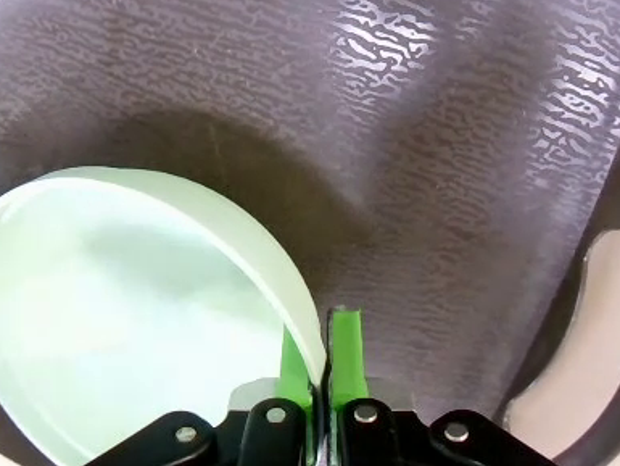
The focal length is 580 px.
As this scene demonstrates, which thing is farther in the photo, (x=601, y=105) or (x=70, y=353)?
(x=70, y=353)

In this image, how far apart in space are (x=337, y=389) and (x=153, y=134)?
0.328 ft

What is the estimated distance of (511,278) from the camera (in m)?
0.17

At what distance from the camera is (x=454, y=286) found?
0.569ft

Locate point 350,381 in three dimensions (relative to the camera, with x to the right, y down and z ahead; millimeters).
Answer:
(8, 31, 120)

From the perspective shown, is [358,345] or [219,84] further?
[219,84]

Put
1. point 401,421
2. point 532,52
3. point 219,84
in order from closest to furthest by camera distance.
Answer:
point 401,421
point 532,52
point 219,84

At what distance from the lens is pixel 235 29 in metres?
0.16

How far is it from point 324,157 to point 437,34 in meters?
0.05

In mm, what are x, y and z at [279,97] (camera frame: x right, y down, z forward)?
(-9, -38, 162)

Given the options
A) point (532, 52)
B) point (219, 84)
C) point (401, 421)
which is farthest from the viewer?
point (219, 84)

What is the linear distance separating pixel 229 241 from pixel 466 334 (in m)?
0.10

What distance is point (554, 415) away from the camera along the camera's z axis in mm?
188

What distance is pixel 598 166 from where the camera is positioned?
149 mm

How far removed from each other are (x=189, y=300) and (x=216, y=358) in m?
0.02

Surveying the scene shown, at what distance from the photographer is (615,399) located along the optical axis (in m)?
0.15

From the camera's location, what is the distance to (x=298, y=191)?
0.564 feet

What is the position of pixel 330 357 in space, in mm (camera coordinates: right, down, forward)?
(5, 28, 132)

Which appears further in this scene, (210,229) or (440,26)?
(440,26)

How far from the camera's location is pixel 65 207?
0.484ft

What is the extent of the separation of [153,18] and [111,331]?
3.73 inches

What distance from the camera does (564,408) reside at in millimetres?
186
